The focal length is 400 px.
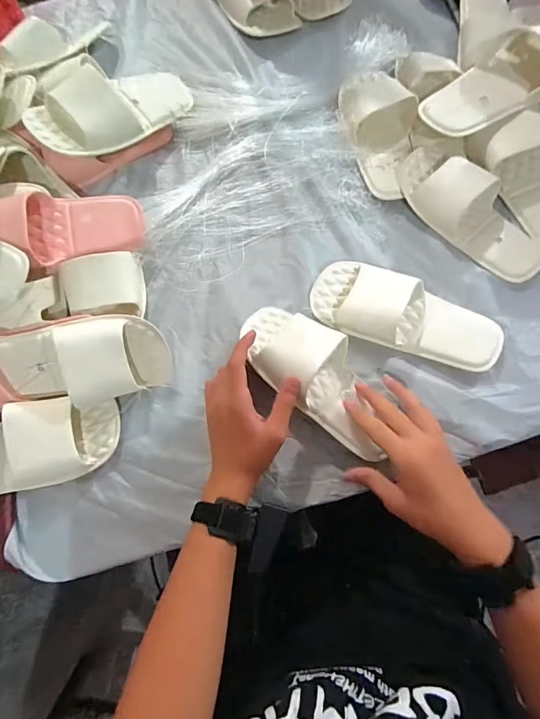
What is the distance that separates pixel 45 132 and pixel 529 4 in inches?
32.76

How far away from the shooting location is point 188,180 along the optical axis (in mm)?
605

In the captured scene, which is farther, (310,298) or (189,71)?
(189,71)

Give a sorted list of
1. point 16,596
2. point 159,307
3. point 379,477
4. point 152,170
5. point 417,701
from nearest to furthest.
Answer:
point 417,701 < point 379,477 < point 159,307 < point 152,170 < point 16,596

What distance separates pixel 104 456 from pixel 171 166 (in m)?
0.437

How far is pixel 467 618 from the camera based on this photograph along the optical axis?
43.8 centimetres

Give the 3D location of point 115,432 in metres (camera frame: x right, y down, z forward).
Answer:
(-0.187, 0.088, 0.479)

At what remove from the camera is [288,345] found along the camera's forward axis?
467 mm

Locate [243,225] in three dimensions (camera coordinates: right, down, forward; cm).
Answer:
(-3.8, -19.2, 56.7)

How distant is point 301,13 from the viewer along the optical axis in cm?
67.9

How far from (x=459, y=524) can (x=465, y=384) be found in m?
0.185

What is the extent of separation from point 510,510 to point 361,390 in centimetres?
92.3

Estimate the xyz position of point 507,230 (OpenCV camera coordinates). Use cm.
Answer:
(32.2, -17.5, 53.5)

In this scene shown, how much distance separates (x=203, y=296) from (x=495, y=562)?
0.437 meters

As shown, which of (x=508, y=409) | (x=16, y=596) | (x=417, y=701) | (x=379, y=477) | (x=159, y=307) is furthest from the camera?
(x=16, y=596)

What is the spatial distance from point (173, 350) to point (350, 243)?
0.284 meters

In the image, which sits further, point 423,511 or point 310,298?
point 310,298

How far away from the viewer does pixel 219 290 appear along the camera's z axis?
0.543 m

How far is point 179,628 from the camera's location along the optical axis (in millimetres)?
357

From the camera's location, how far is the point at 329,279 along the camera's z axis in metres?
0.518

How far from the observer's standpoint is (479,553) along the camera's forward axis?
352mm

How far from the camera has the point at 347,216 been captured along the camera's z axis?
562 mm

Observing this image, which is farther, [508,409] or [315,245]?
[315,245]
